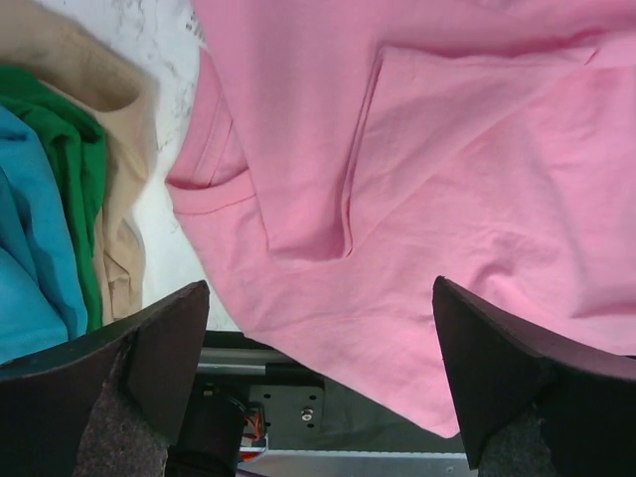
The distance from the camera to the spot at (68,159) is 19 centimeters.
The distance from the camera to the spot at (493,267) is 29 centimeters.
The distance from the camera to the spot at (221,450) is 30 centimeters.
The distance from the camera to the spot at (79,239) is 22 centimeters.
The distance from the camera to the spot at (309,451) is 40 centimeters.
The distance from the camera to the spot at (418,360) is 33 centimeters.
